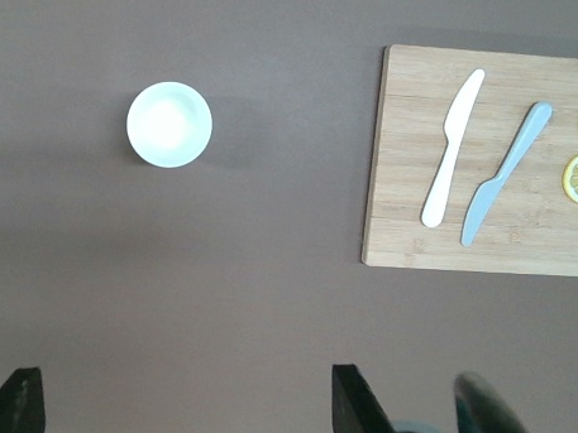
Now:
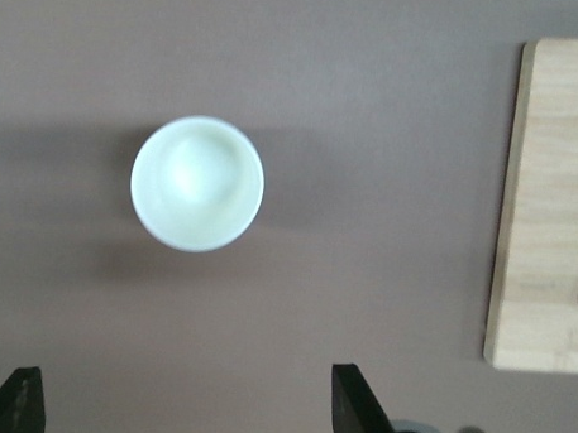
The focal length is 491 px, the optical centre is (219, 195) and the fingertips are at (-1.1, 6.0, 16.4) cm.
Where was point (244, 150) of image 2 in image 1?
[200, 105]
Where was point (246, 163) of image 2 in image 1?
[201, 113]
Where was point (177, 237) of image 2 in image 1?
[155, 158]
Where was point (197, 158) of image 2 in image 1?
[169, 109]
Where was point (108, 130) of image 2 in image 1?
[105, 93]
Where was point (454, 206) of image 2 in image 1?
[341, 153]
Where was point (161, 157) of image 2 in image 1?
[145, 107]
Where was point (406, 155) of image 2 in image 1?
[309, 118]
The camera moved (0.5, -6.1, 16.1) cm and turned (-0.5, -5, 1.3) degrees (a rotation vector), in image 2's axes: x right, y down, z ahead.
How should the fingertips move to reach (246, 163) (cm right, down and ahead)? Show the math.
Same point in image 1: (201, 113)
Lens distortion: small
Without the rotation = (201, 113) rotated by (0.5, 5, -1.3) degrees = (242, 108)
Parallax in y = 108 - 163 = -55 px
Pixels from centre = 108 - 195 = -87 px
Depth = (focal length * move down - pixels from centre * move ahead) / parallax = (491 * (-6.1) - (-87) * 16.1) / (-55) = (-2995.1 - (-1400.7)) / (-55) = -1594.4 / (-55) = 29.0 cm
Right of the camera = (x - centre x) * depth / focal length = (246 - 219) * 29.0 / 491 = 1.6 cm
Down from the camera = (y - centre y) * depth / focal length = (163 - 195) * 29.0 / 491 = -1.9 cm
Offset = (right, down, depth) - fingertips = (1.6, -1.9, 29.0) - (-1.1, 6.0, 16.4) = (2.7, -7.9, 12.6) cm
Between the fingers? no
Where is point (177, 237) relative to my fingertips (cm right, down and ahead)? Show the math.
Same point in image 1: (155, 158)
Lens distortion: small
Without the rotation = (155, 158) rotated by (0.5, 5, -1.3) degrees = (197, 155)
Parallax in y = 155 - 237 = -82 px
Pixels from centre = 155 - 195 = -40 px
Depth = (focal length * move down - pixels from centre * move ahead) / parallax = (491 * (-6.1) - (-40) * 16.1) / (-82) = (-2995.1 - (-644)) / (-82) = -2351.1 / (-82) = 28.7 cm
Right of the camera = (x - centre x) * depth / focal length = (177 - 219) * 28.7 / 491 = -2.5 cm
Down from the camera = (y - centre y) * depth / focal length = (237 - 195) * 28.7 / 491 = 2.5 cm
Offset = (right, down, depth) - fingertips = (-2.5, 2.5, 28.7) - (-1.1, 6.0, 16.4) = (-1.4, -3.5, 12.3) cm
Between the fingers? no
